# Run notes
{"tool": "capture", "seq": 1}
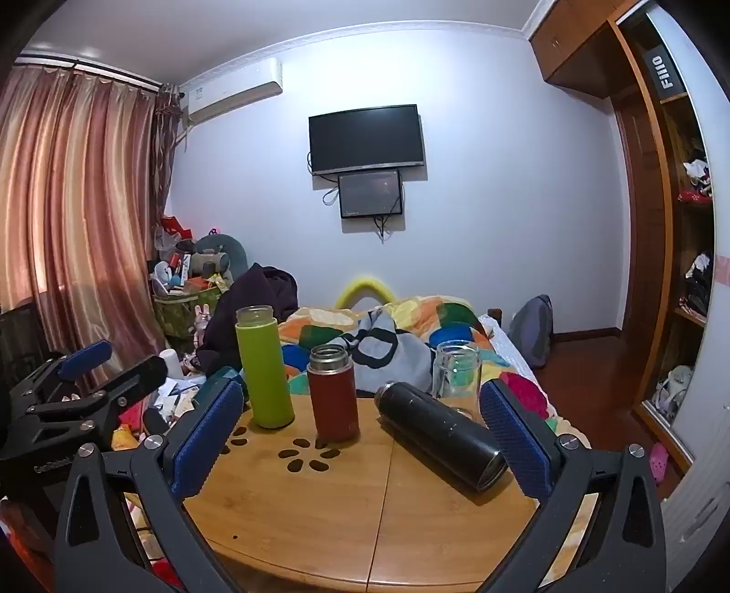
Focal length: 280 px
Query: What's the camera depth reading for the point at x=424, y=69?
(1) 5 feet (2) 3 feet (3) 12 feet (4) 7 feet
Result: (1)
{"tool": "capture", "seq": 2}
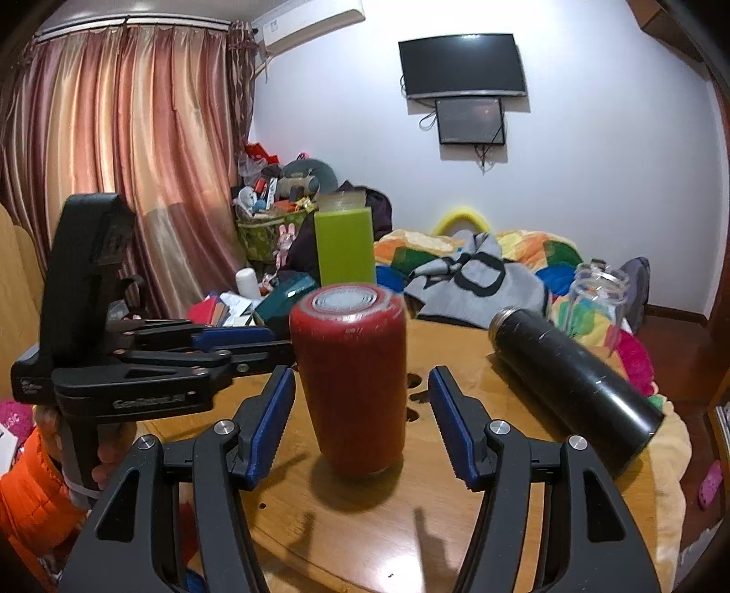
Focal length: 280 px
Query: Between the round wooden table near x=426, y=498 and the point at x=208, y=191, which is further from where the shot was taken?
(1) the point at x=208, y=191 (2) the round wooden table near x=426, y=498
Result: (1)
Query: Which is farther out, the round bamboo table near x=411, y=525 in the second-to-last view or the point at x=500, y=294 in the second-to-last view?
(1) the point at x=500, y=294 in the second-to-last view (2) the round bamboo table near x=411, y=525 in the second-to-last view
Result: (1)
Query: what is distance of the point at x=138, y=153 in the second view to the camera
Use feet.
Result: 4 feet.
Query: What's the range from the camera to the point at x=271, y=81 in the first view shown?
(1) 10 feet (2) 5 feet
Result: (2)
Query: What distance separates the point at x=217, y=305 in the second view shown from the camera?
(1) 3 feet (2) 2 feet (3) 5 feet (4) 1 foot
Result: (1)
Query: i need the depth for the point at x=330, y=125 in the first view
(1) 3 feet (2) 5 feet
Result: (2)
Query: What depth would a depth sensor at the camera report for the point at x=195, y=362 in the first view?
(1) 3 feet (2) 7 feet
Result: (1)
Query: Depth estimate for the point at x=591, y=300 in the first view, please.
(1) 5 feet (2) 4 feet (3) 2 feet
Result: (1)
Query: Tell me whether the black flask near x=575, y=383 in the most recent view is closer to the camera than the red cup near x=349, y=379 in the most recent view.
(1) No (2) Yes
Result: (1)
